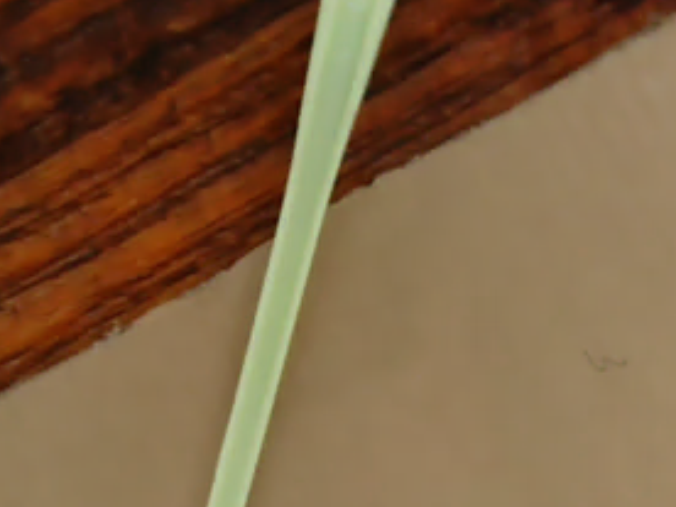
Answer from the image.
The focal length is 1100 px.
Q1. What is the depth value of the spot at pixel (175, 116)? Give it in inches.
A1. Maybe 13.7 inches.

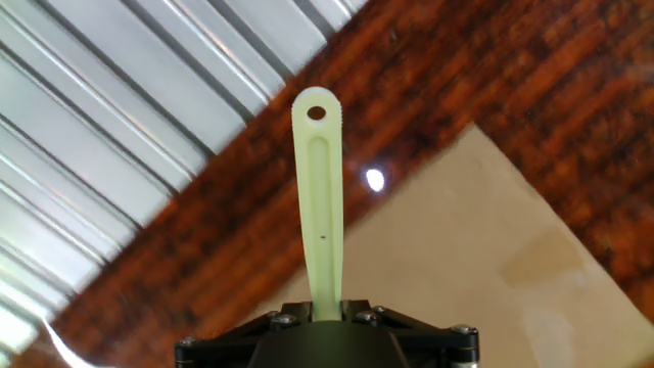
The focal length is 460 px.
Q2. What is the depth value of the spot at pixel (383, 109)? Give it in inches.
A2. Maybe 12.8 inches.

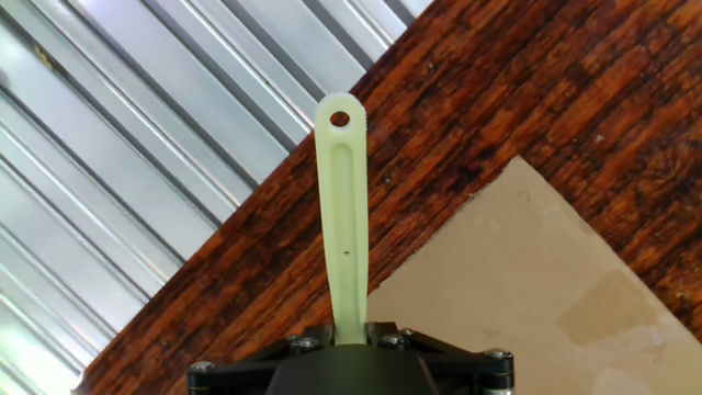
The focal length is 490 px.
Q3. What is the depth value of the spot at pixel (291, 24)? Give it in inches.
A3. Maybe 13.5 inches.

